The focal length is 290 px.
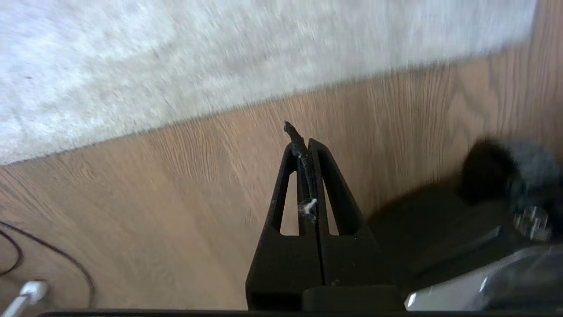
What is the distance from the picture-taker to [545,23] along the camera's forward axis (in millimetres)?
400

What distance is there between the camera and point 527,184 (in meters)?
0.37

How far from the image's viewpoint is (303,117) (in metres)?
0.48

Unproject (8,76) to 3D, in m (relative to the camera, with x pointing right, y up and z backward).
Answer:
(-0.405, 0.125, -0.418)

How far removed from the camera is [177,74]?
0.42m

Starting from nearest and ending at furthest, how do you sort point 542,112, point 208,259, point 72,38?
point 72,38, point 542,112, point 208,259

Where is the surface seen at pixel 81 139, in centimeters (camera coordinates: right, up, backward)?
(-33.9, 3.7, -47.6)

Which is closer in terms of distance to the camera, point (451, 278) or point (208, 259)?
point (451, 278)

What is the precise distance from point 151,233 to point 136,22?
43.1 cm

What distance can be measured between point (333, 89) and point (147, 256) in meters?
0.56

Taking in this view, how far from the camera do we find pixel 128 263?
2.219 ft

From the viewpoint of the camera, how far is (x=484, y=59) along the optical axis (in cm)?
42.7

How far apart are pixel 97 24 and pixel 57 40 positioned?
6.5cm

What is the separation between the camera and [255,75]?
0.42 meters

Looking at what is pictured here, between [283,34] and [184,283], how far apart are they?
643 millimetres

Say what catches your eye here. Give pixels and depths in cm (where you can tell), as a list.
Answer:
- black cable (57, 250)
- white plug (26, 293): 67.5 cm

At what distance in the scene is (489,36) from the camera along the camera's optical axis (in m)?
0.39

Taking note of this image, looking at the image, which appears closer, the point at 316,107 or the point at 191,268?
the point at 316,107
